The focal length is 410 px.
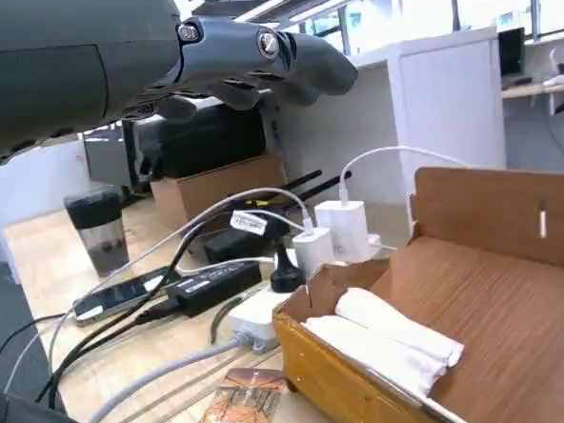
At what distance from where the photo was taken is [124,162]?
3.446ft

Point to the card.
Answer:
[243,410]

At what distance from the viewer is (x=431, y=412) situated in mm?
187

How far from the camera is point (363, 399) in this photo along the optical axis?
0.230 metres

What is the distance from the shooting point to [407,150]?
0.461 meters

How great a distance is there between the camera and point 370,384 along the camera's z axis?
0.221 m
